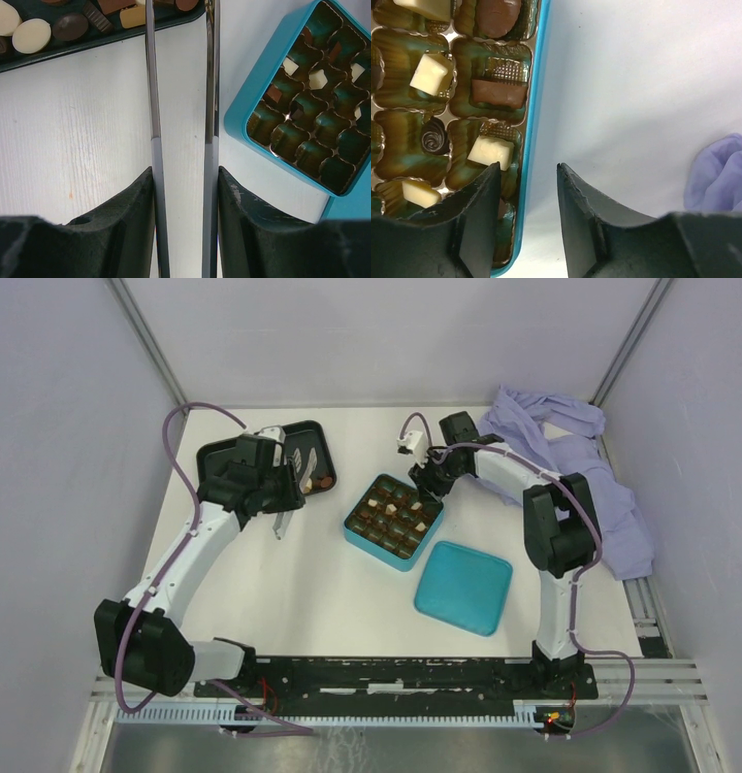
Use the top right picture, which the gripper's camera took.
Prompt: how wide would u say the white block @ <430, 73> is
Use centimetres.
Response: Roughly 2 cm.

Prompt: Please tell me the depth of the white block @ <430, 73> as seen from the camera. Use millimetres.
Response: Roughly 144 mm.

